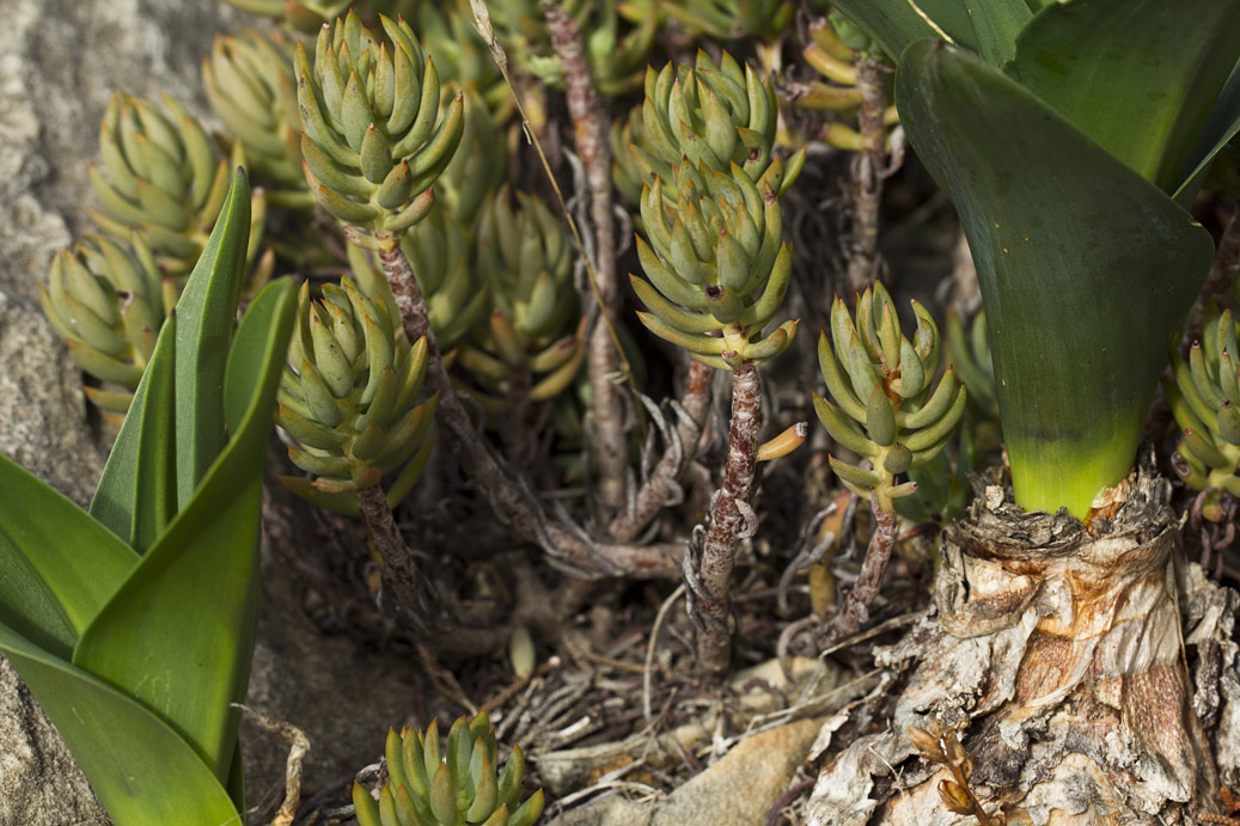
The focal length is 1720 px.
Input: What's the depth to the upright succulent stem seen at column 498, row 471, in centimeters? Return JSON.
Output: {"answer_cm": 33.4}
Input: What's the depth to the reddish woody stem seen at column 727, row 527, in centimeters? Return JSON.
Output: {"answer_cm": 30.2}
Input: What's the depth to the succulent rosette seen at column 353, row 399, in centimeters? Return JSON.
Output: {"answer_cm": 28.7}
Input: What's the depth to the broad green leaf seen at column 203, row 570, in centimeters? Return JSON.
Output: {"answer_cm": 25.1}
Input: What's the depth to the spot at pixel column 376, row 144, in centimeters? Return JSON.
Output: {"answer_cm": 28.4}
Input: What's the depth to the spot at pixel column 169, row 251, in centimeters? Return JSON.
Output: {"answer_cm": 35.7}
